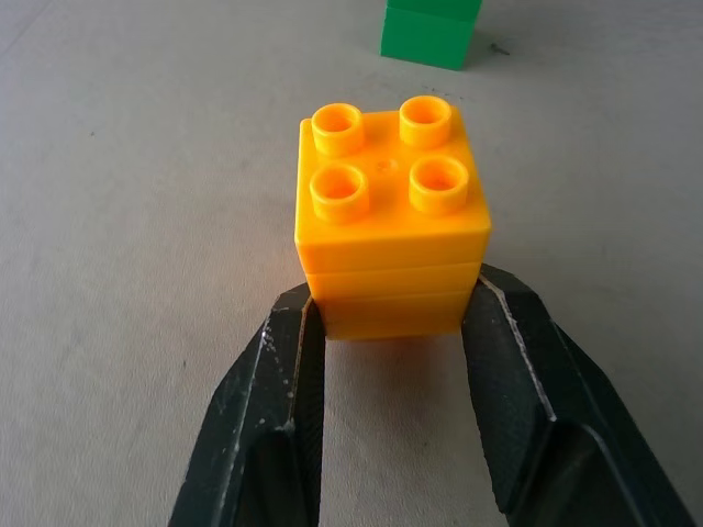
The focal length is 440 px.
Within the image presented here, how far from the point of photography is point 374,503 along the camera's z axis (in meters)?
0.09

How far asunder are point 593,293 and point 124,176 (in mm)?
139

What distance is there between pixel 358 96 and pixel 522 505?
135 millimetres

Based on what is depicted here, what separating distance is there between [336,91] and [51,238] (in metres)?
0.10

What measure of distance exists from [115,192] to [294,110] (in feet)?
0.21

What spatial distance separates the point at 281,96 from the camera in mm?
155

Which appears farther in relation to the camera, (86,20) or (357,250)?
(86,20)

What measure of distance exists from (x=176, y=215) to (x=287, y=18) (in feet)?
0.34

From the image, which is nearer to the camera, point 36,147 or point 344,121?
point 344,121

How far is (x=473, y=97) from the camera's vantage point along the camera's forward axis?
0.16m

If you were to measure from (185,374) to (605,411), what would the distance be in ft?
0.28

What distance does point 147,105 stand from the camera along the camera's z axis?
15.1cm

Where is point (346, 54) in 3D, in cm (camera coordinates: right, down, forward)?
(-0.2, -8.2, 16.7)

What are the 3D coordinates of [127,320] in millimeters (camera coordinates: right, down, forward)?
(-57, 14, 110)

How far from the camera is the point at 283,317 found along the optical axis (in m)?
0.08

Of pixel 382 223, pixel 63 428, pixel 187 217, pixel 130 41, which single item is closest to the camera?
pixel 382 223

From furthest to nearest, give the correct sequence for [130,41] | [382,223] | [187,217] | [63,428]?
[130,41]
[187,217]
[63,428]
[382,223]

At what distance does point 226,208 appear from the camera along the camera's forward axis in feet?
0.42

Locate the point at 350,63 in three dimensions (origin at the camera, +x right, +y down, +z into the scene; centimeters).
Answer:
(0.0, -7.7, 16.5)

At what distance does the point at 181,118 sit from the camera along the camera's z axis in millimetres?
148

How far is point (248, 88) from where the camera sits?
0.16 meters

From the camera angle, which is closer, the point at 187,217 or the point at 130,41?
the point at 187,217

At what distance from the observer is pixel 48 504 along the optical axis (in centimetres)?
8.9
